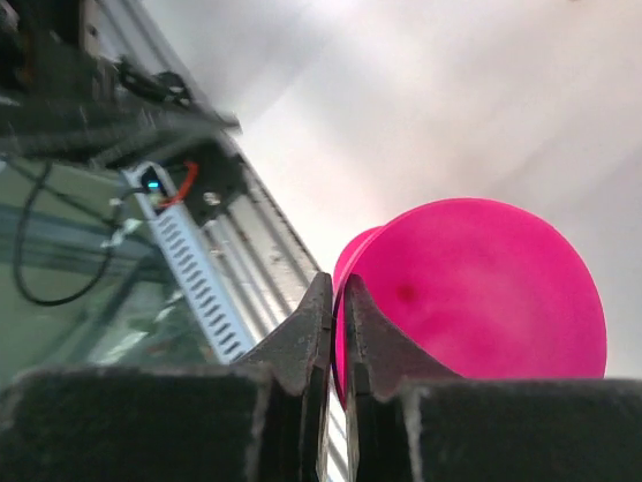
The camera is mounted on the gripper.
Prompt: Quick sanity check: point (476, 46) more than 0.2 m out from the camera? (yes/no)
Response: Yes

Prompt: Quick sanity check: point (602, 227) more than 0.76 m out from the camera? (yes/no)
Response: No

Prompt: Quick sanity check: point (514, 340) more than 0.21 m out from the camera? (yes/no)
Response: No

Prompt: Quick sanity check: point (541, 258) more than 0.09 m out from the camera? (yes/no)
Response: Yes

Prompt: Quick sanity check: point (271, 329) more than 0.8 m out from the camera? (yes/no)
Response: No

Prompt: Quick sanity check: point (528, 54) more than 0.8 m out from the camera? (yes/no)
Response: No

